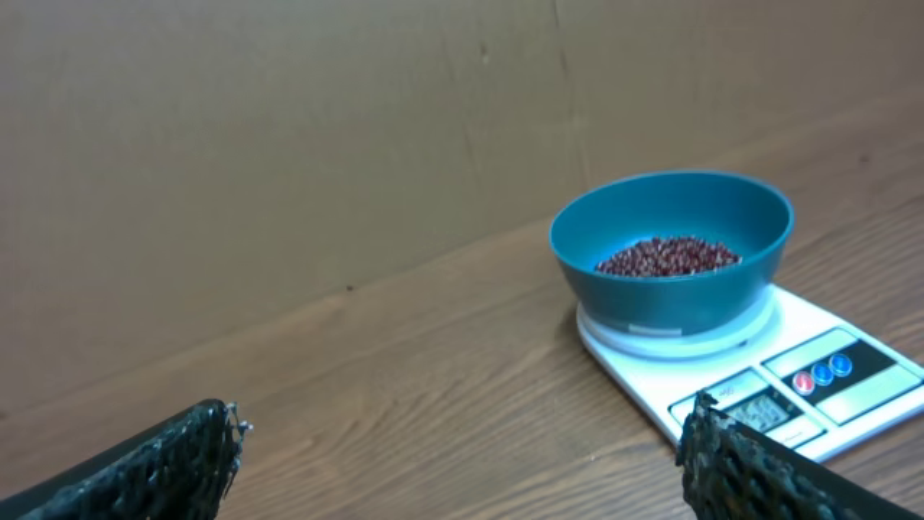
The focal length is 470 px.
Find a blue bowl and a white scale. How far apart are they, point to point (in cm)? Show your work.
Blue bowl: pixel (716, 207), depth ≈ 39.1 cm
White scale: pixel (800, 374), depth ≈ 29.6 cm
Offset in the image plane ≈ 11.8 cm
Depth offset = 39.1 - 29.6 = 9.5 cm
Total distance = √(offset in the image plane² + depth offset²) = √(11.8² + 9.5²) = 15.1 cm
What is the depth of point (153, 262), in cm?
55.1
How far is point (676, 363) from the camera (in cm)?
32.6
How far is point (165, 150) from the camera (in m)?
0.510
